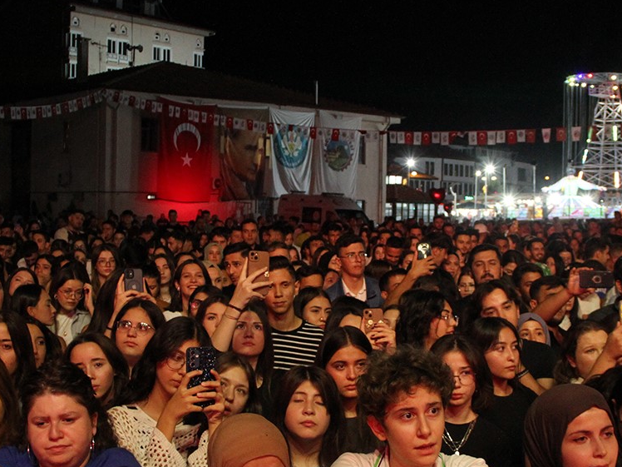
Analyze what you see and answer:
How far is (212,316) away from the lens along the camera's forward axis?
5.49 m

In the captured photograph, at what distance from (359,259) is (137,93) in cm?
2296

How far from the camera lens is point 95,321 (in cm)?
610

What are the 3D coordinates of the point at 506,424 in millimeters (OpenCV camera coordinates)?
(931, 909, 4149)

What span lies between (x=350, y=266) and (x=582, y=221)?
2195 centimetres

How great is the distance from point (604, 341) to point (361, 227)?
48.2ft

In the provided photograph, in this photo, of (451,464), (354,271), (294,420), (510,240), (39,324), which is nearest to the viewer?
(451,464)

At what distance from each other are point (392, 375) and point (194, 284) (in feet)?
14.9

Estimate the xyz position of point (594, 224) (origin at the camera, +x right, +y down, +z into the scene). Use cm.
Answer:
(711, -23, 2193)

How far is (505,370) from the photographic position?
445cm

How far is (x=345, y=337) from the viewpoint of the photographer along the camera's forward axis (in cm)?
439

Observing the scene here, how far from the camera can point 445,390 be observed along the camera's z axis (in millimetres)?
2794

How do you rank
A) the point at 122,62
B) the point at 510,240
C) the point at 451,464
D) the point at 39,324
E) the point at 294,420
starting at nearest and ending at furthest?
the point at 451,464 < the point at 294,420 < the point at 39,324 < the point at 510,240 < the point at 122,62

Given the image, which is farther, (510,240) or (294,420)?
(510,240)

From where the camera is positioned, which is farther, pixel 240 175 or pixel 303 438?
pixel 240 175

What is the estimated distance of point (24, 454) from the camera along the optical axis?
293 centimetres

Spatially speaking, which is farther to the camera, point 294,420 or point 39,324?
point 39,324

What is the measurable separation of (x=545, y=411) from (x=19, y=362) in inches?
116

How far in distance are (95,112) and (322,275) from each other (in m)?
23.1

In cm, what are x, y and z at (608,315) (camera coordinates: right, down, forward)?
(180, 49, 527)

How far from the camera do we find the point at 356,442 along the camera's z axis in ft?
12.3

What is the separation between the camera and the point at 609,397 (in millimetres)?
3626

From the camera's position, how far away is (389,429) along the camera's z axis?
2.75 m
